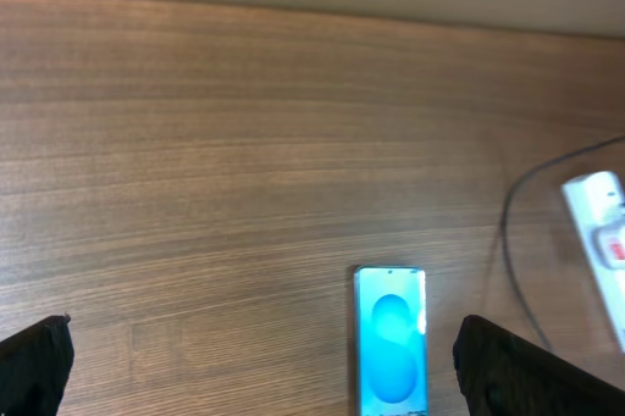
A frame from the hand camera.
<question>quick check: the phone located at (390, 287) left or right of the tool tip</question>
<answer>Right.</answer>
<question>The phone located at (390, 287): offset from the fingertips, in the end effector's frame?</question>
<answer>Right: 11.5 cm, down: 16.6 cm, forward: 22.5 cm.</answer>
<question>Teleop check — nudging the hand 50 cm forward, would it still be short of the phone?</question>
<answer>No.</answer>
